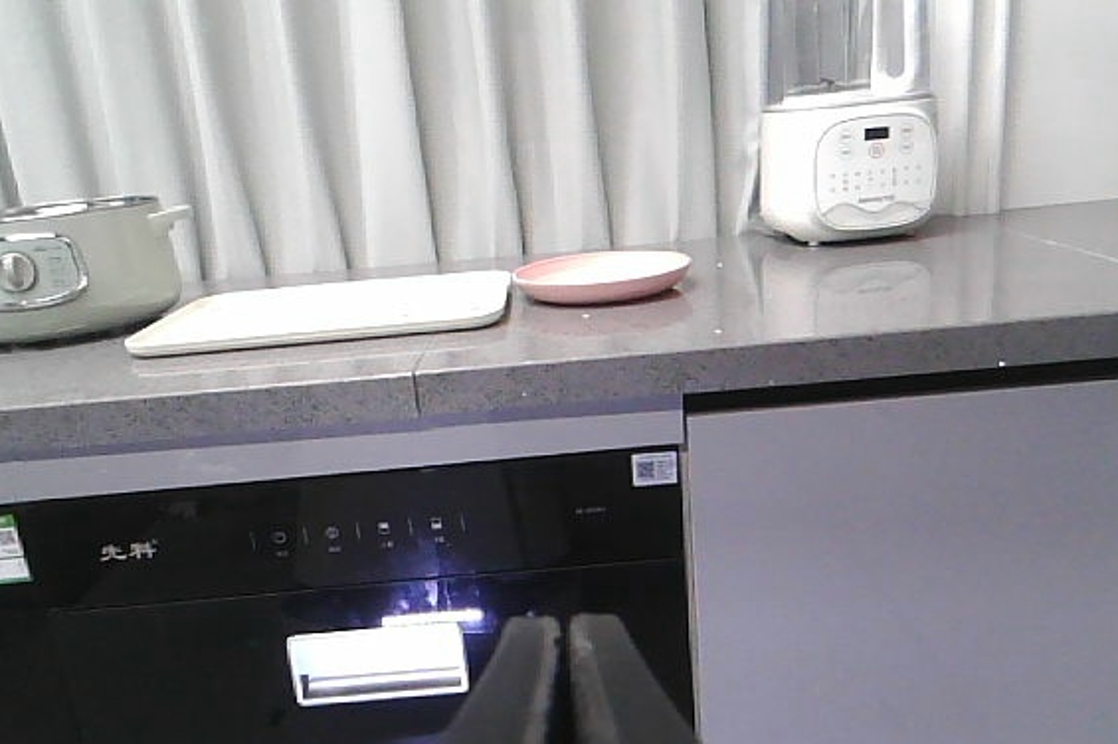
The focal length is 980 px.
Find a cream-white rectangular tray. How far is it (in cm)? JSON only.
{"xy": [475, 301], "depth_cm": 106.3}
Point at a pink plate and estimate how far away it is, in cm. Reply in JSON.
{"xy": [598, 287], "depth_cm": 100.3}
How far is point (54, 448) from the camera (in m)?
0.849
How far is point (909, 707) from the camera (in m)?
0.957
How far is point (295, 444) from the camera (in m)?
0.857
